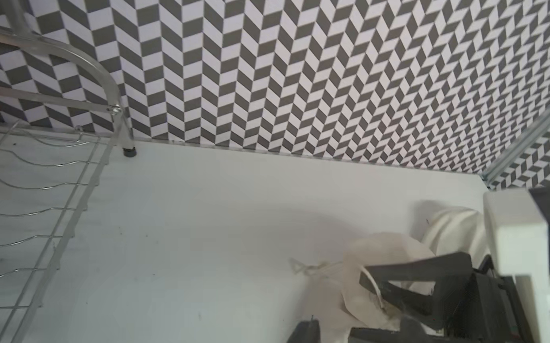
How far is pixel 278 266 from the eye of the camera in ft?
1.373

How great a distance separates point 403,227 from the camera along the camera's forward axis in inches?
21.16

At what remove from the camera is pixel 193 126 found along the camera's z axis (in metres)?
0.516

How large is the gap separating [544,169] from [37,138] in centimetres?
108.8

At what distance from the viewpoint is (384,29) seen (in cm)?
40.1

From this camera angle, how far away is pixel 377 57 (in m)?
0.435

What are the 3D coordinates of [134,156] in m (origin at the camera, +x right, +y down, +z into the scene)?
(-0.226, -0.025, 0.497)

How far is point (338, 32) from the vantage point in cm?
40.2

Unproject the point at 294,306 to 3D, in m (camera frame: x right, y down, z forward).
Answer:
(0.032, 0.179, 0.387)

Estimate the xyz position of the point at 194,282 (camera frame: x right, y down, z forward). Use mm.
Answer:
(-102, 138, 388)

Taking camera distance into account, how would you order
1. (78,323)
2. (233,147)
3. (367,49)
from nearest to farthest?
1. (78,323)
2. (367,49)
3. (233,147)

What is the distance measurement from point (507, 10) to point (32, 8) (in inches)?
26.75

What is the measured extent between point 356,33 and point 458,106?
30.9 centimetres

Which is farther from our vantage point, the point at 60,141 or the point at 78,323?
the point at 60,141

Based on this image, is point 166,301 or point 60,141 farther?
point 60,141

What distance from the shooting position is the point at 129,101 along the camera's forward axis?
0.470 metres

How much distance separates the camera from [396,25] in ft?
1.302

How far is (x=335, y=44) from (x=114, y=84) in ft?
1.091

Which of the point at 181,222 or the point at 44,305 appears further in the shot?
the point at 181,222

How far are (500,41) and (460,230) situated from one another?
343mm

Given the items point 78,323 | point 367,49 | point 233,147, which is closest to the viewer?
point 78,323

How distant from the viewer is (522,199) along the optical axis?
0.387 ft

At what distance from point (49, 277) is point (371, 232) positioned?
1.532 feet
